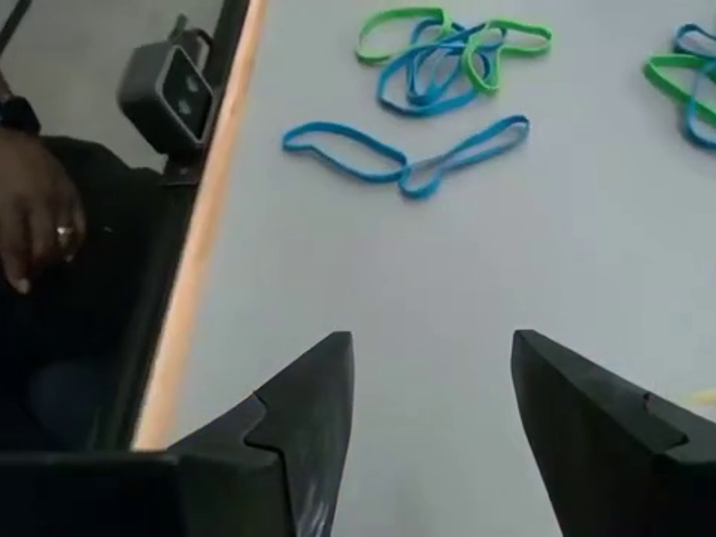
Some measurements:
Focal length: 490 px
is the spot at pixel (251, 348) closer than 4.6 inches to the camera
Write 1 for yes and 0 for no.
0
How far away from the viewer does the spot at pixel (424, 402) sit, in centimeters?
Roughly 21.1 centimeters.
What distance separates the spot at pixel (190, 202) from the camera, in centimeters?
I'd estimate 29.2 centimeters.
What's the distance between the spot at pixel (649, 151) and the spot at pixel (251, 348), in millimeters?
Somewhere around 230 millimeters.
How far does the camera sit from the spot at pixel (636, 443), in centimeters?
That's 6.0 centimeters.
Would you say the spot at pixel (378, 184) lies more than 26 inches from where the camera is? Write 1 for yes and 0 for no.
0
